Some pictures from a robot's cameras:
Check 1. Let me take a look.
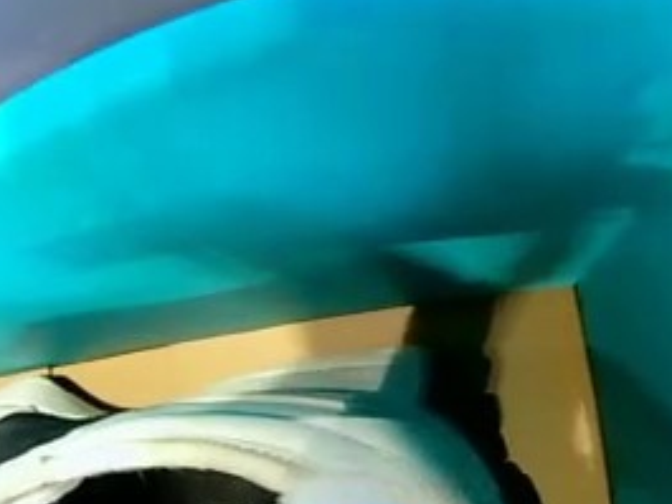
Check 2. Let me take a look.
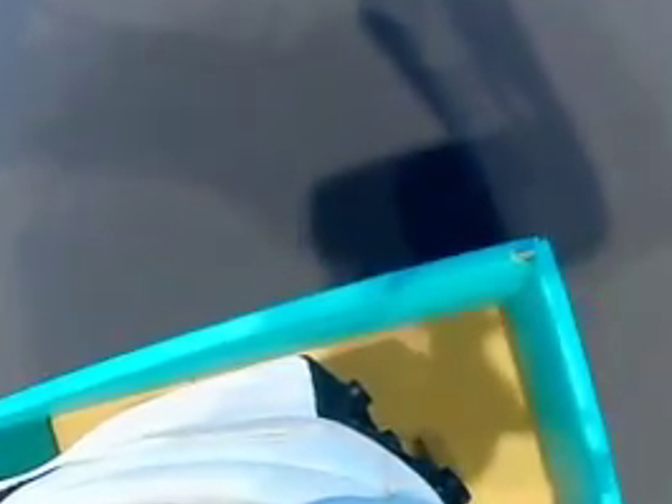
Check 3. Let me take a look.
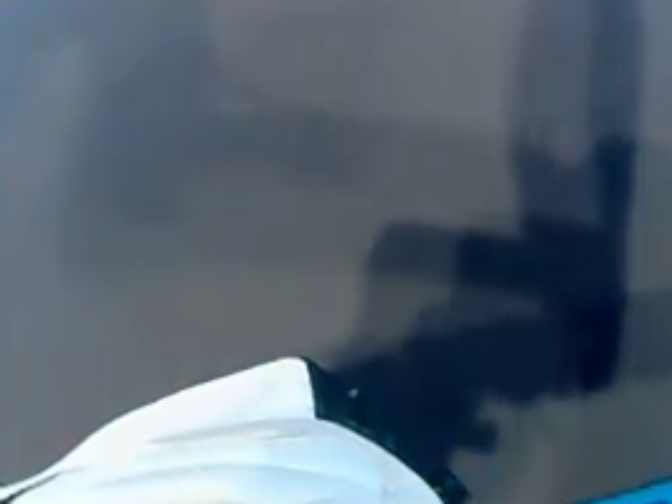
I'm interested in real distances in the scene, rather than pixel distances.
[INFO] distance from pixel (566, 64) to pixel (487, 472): 33 cm
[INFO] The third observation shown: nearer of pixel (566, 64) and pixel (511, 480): pixel (511, 480)
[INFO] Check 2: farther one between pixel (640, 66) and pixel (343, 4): pixel (343, 4)
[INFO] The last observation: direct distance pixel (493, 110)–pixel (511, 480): 28 cm
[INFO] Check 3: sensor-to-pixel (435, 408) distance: 36 cm
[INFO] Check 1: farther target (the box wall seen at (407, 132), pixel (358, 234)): pixel (358, 234)
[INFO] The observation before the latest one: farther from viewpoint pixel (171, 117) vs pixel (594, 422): pixel (171, 117)
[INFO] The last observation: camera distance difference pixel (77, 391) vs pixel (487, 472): 7 cm
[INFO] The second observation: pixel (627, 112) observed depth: 32 cm
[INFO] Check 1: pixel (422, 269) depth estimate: 13 cm
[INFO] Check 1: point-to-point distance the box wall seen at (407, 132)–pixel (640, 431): 10 cm
